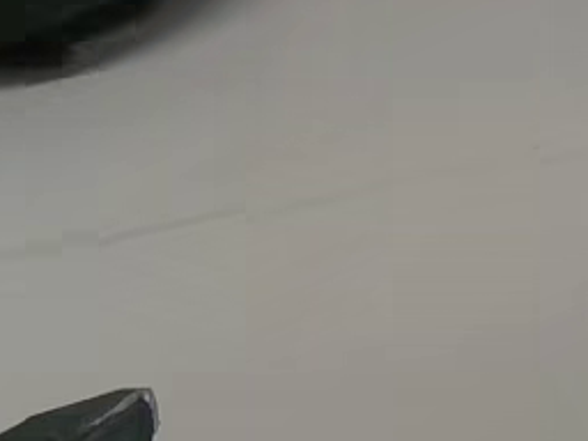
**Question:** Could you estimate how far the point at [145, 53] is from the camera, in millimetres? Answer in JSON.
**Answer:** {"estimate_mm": 382}

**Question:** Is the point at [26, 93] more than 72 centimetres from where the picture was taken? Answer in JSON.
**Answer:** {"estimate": false}

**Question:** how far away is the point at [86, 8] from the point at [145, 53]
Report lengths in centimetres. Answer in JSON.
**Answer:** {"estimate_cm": 3.0}

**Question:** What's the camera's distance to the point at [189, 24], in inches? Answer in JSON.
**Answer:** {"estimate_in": 15.6}

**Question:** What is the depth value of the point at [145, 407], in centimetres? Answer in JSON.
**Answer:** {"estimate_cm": 9.9}

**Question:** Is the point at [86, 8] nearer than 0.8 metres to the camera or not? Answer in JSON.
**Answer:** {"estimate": true}

